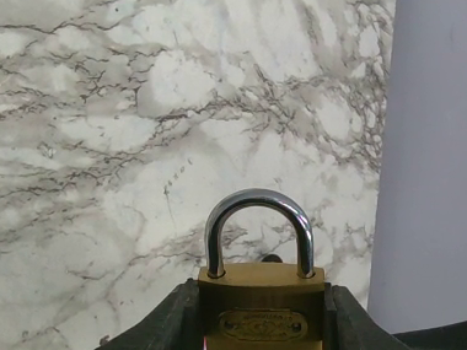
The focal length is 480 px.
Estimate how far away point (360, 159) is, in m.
0.643
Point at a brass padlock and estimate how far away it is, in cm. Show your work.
Pixel: (262, 308)
Endpoints: (198, 278), (323, 278)
Apparent size = 323 - 198 = 125 px
True size: about 3.6 cm
Depth = focal length * true size / apparent size = 480 * 3.6 / 125 = 13.8 cm
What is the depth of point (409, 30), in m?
0.682
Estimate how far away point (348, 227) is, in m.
0.641
